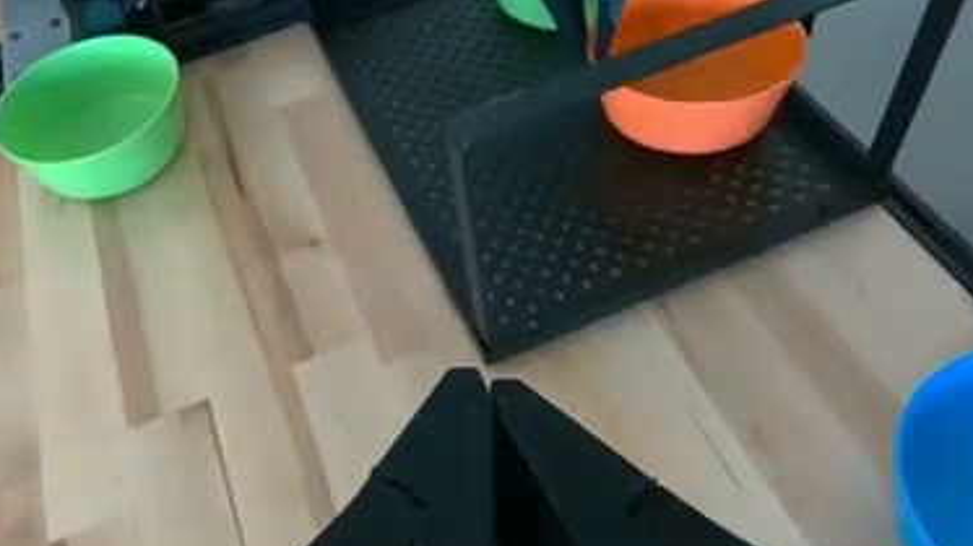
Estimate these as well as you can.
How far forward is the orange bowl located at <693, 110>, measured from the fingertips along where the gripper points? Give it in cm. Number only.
34.8
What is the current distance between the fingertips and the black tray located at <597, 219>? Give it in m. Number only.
0.365
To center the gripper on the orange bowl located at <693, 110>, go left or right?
right
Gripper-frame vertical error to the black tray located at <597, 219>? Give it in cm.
down: 7.8
